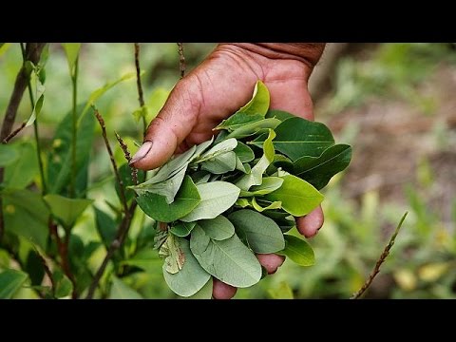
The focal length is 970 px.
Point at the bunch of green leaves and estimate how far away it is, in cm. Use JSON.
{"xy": [240, 197], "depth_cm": 65.5}
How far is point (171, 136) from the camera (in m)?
0.672
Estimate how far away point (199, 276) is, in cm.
65.3
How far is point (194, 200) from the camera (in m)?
0.634
